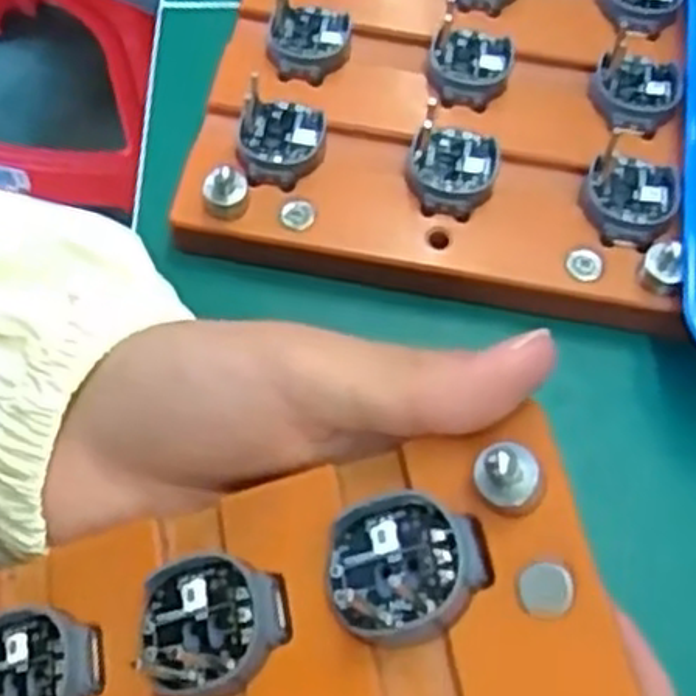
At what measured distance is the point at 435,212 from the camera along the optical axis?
28.1cm

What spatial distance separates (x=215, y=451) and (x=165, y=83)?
6.65 inches

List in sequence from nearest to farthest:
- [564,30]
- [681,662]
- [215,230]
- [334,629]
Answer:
[334,629], [681,662], [215,230], [564,30]

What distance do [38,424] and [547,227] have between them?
14.6 cm

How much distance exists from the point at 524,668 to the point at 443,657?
1.5cm

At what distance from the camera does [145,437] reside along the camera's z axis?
0.215 metres

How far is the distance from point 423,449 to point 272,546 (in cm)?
3.6

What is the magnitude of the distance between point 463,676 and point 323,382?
2.34 inches

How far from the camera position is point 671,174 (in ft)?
0.932

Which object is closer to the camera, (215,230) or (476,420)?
(476,420)

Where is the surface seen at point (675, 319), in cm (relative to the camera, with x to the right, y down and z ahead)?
(8.7, -0.8, 27.3)

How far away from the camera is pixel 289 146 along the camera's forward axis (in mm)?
286

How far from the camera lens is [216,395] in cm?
20.8

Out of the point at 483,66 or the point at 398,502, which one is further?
the point at 483,66

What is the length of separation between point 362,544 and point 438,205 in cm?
11.5

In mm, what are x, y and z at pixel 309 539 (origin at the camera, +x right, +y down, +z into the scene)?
(-8, 37, 203)

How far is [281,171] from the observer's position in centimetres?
28.2

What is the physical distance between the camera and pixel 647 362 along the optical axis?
278 mm

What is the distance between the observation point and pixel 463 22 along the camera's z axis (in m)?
0.310

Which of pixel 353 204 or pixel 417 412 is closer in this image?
pixel 417 412

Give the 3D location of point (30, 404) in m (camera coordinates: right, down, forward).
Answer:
(-0.070, 0.012, 0.224)

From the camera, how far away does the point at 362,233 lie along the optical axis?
27.7 cm

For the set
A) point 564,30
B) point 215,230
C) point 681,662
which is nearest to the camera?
point 681,662
